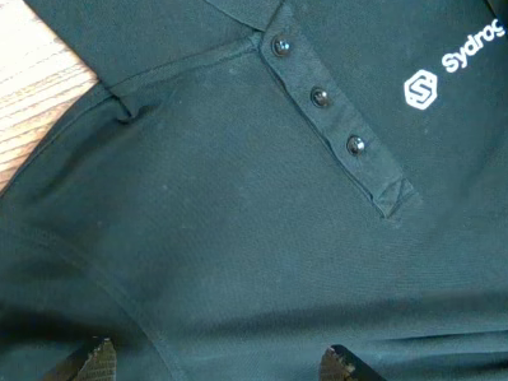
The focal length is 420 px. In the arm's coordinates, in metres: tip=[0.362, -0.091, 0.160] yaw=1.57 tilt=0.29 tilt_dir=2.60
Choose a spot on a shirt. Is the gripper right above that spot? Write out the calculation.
Shirt: pixel (322, 180)
Where the gripper would land: (177, 212)
Offset right in the image ~ 0.094 m
Offset up in the image ~ 0.020 m
Image right, in the arm's axes = (cos(yaw), sin(yaw)) = (cos(1.57), sin(1.57)) = (0.001, 1.000)
Image up, in the arm's axes = (-sin(yaw), cos(yaw)) = (-1.000, 0.001)
Move = offset right * image right + offset up * image up = 0.094 * (0.001, 1.000) + 0.020 * (-1.000, 0.001) = (-0.020, 0.094) m
New position = tip + move = (0.362, -0.091) + (-0.020, 0.094) = (0.342, 0.003) m
Distance to move = sqrt((-0.020)**2 + 0.094**2) = 0.096 m
Lined up (within 0.02 m)? 0.096 >= 0.02, so no
